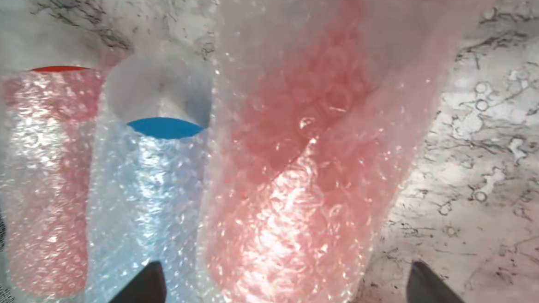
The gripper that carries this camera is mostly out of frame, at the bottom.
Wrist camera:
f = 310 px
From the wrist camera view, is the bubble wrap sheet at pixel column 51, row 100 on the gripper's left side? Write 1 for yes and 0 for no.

1

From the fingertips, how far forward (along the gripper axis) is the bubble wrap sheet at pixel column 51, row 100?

11.2cm ahead.

